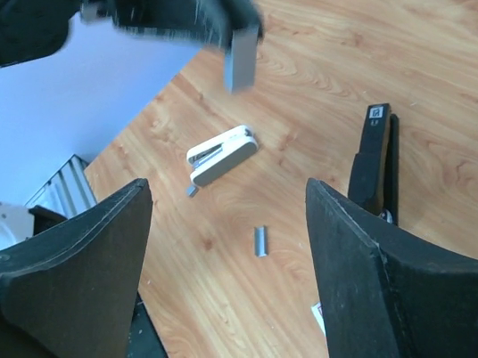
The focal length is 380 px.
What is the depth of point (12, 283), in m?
0.06
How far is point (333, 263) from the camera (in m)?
0.11
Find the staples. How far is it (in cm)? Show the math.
Position in the image: (241, 64)
Edges: (239, 89), (242, 29)
Apparent size = sqrt((242 - 239)^2 + (89 - 29)^2) = 60 px
Actual size ≈ 2.7 cm
Distance from the camera = focal length * actual size / apparent size = 380 * 2.7 / 60 = 17.1 cm
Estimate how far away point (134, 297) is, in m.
0.12
